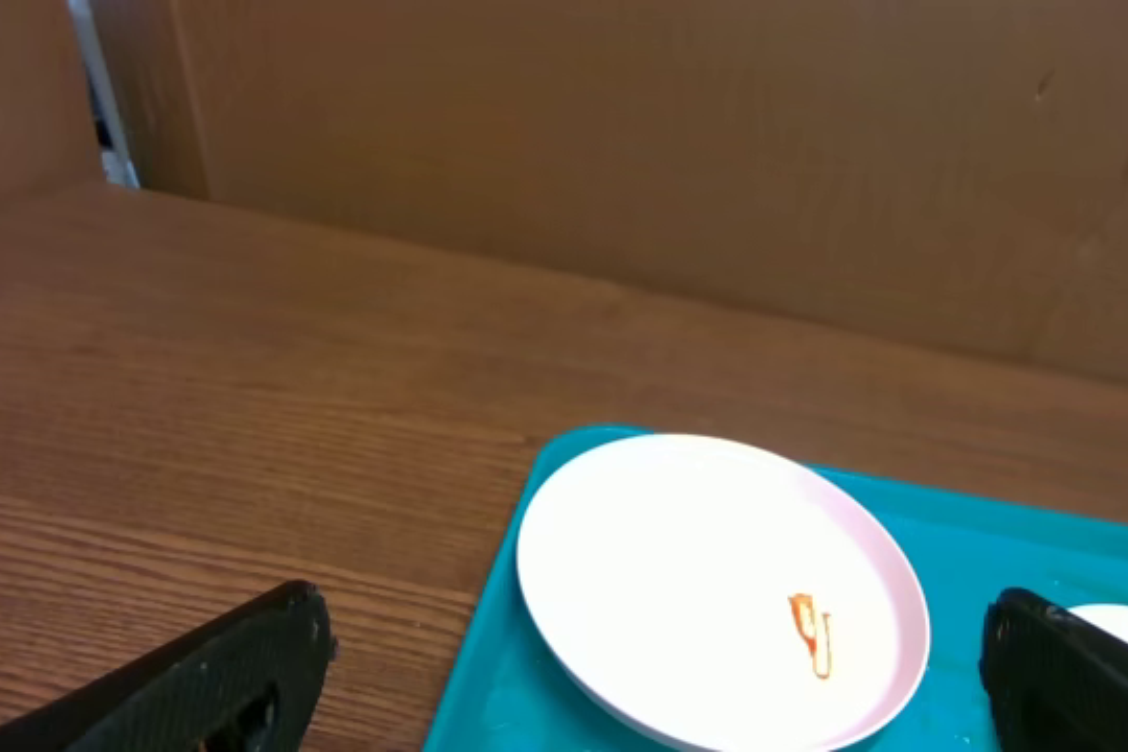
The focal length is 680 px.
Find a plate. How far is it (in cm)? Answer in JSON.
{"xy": [688, 533], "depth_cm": 34.2}
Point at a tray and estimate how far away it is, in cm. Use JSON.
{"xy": [980, 544], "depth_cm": 37.3}
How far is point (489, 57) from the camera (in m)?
0.539
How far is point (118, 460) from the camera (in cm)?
32.2
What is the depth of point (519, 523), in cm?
32.0
